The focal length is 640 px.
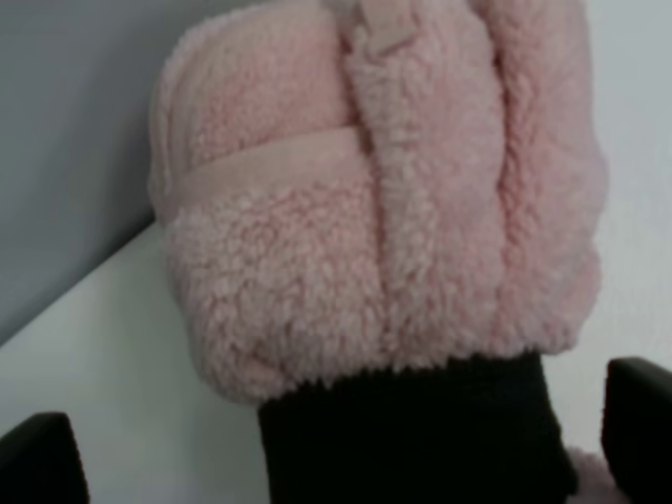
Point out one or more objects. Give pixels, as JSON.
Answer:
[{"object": "black band", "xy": [410, 431]}]

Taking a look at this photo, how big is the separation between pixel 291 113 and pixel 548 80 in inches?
1.73

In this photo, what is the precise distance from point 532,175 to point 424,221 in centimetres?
2.1

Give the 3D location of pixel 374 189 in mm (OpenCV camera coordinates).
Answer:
(6, -9, 101)

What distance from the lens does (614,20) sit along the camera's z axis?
19.7cm

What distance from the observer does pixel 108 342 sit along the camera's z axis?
18.3 cm

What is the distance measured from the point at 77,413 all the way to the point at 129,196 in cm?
6.1

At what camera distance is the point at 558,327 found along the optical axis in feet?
0.362

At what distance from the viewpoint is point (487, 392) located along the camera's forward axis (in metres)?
0.102

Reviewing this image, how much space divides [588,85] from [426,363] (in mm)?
58

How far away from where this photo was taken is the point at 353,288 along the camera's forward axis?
10.1 centimetres

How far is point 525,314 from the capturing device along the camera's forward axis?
0.344 ft

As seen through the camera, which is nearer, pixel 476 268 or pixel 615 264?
pixel 476 268

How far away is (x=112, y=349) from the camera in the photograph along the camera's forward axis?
18.2 cm

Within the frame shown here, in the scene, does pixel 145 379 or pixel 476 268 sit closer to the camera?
pixel 476 268

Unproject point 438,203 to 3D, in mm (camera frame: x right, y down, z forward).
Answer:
(16, -7, 99)

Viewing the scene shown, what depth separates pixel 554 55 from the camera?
0.362ft

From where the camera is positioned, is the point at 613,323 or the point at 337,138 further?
the point at 613,323
